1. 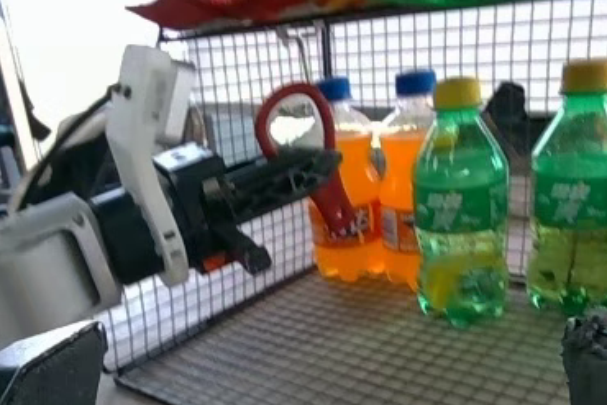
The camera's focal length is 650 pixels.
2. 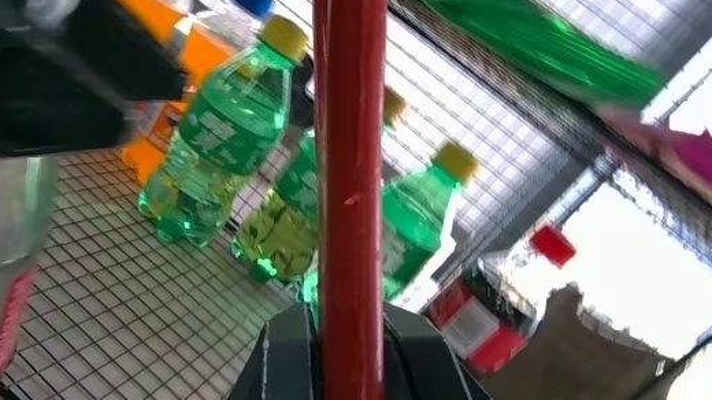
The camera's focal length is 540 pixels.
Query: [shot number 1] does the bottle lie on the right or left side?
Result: right
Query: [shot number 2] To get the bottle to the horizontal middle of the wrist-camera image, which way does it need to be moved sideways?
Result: right
